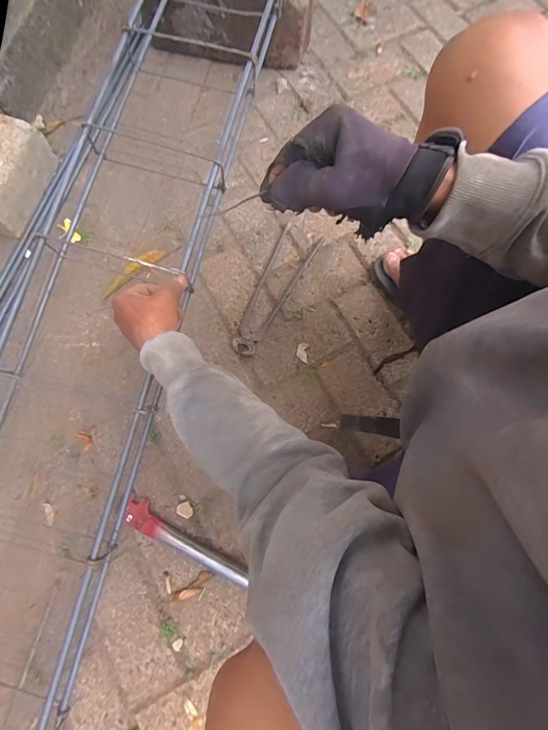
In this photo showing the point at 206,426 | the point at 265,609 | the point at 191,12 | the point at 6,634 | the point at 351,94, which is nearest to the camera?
the point at 265,609

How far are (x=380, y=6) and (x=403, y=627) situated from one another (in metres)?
1.250

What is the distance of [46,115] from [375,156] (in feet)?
2.754

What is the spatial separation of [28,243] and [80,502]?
51.0 centimetres

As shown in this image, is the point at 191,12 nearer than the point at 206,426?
No

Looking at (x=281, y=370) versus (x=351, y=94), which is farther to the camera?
(x=351, y=94)

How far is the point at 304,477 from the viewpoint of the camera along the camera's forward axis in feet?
0.989

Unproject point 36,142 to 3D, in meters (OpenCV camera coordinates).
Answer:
(-0.461, -0.432, 0.650)

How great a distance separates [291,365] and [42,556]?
543 mm

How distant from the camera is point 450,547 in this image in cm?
22.2

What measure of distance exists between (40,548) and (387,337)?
72.5 centimetres

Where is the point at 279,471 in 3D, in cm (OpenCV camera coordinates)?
(0.4, 9.8, 33.3)

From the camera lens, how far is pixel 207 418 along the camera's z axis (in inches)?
14.40

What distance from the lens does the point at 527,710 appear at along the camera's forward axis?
14.6cm

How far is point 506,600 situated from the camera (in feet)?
0.597

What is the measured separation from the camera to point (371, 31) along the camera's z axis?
852mm

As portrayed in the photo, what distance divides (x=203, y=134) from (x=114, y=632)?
0.974m

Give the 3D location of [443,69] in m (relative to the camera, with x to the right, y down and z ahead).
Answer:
(0.152, -0.268, 0.325)

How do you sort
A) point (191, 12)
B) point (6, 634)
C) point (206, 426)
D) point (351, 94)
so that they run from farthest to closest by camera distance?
1. point (351, 94)
2. point (191, 12)
3. point (6, 634)
4. point (206, 426)

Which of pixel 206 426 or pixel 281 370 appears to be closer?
pixel 206 426

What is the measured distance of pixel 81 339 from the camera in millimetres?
669

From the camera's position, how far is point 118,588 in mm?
582

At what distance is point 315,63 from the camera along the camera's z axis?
82.5cm
